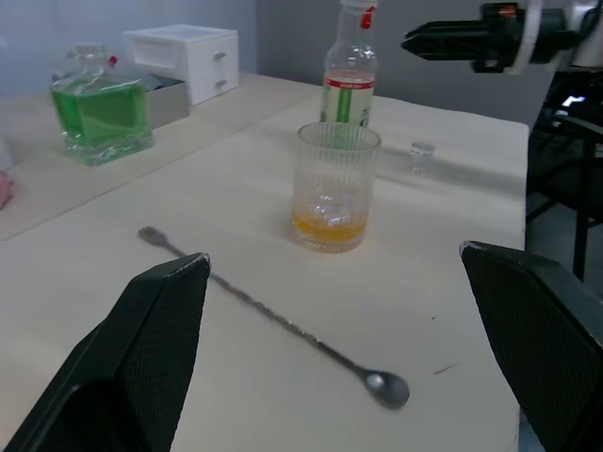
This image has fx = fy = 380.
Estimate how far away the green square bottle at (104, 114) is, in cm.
41.2
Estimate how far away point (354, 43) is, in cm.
40.0
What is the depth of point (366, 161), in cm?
28.2
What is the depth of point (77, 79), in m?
0.418
